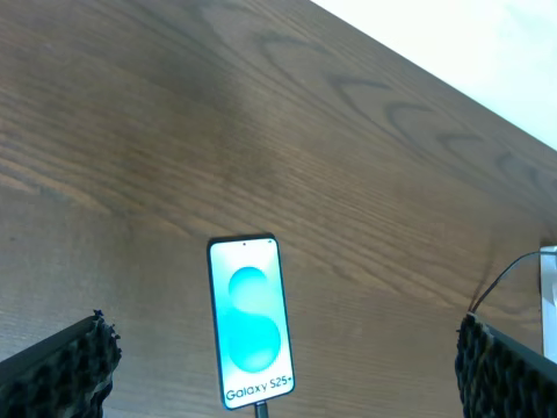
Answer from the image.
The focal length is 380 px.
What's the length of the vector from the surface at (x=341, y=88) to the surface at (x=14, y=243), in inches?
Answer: Approximately 15.6in.
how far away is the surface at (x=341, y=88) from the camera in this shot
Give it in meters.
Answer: Somewhere near 0.494m.
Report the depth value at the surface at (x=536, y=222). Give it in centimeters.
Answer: The surface at (x=536, y=222) sits about 63.2cm away.
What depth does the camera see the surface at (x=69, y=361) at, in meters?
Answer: About 0.083m from the camera.
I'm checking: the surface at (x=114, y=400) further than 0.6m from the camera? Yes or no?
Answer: no
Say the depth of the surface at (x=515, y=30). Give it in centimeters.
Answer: The surface at (x=515, y=30) sits about 48.2cm away.
